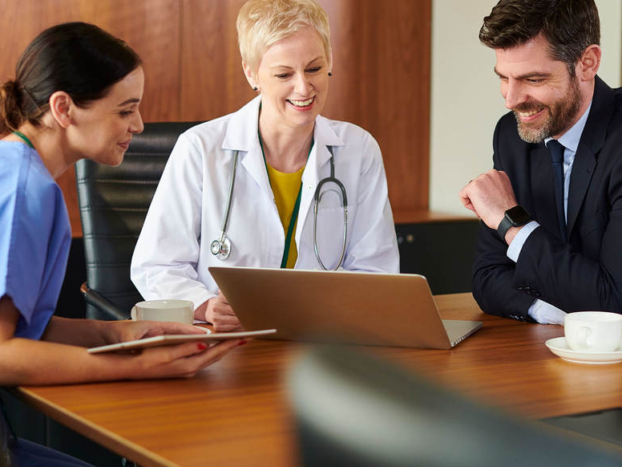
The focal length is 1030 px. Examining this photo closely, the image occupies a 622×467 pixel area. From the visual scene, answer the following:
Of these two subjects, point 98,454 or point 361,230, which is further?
point 98,454

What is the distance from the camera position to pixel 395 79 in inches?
189

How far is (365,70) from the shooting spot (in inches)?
186

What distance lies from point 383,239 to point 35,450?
114cm

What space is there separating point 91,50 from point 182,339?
584 mm

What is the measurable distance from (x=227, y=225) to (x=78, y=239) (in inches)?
53.9

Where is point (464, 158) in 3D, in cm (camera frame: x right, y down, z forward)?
(70, -34, 469)

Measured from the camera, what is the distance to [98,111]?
182cm

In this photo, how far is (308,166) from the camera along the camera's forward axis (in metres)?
2.58

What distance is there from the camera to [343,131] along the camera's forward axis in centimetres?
269

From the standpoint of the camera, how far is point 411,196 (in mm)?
4903

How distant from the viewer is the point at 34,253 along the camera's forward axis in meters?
1.55

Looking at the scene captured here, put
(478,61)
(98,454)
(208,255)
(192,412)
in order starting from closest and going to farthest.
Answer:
1. (192,412)
2. (208,255)
3. (98,454)
4. (478,61)

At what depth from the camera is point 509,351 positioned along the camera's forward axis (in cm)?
175

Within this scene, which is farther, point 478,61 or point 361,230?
point 478,61

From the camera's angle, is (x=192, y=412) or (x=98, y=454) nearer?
(x=192, y=412)

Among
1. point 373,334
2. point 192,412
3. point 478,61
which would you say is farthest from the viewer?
point 478,61

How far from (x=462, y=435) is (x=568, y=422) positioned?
88 cm

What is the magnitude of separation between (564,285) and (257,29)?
0.99m

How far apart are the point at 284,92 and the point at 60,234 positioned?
97 centimetres

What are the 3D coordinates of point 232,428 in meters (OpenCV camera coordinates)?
(-0.10, 0.24, 1.29)

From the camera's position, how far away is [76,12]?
13.3 ft

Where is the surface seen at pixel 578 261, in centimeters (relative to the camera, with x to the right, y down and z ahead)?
(51, 5, 195)
